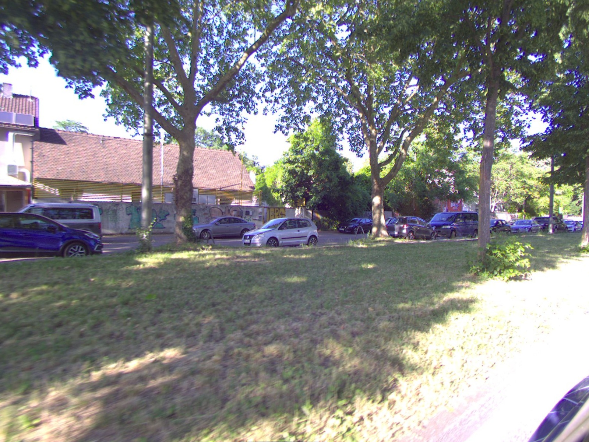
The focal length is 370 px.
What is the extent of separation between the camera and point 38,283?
5.96 meters

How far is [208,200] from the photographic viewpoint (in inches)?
1056

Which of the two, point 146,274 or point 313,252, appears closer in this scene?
point 146,274

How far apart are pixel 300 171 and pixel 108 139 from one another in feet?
50.2

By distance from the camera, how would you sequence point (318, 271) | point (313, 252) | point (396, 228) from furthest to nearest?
point (396, 228) > point (313, 252) > point (318, 271)

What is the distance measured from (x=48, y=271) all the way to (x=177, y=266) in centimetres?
240

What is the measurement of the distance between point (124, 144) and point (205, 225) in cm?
1066

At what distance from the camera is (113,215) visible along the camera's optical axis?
74.6 feet

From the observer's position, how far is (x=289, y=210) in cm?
3193

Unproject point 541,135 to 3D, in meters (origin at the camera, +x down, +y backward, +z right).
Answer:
(-3.66, -16.61, 10.94)

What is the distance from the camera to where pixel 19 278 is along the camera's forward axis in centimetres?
629

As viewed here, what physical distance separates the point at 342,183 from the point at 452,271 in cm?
2417

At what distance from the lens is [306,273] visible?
25.2ft

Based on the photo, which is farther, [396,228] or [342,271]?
[396,228]

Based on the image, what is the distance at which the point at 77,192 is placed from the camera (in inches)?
845

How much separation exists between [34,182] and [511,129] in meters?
26.5

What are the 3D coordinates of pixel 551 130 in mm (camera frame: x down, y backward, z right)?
(-3832, -16570, 11337)

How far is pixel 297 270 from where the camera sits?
8.16 metres

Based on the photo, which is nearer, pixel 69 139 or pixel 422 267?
pixel 422 267

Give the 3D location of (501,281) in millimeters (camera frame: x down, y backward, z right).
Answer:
(1167, -7516, 4152)

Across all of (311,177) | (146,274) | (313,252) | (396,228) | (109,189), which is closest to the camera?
(146,274)

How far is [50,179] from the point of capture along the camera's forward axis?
2059 centimetres

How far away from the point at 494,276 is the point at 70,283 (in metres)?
8.21
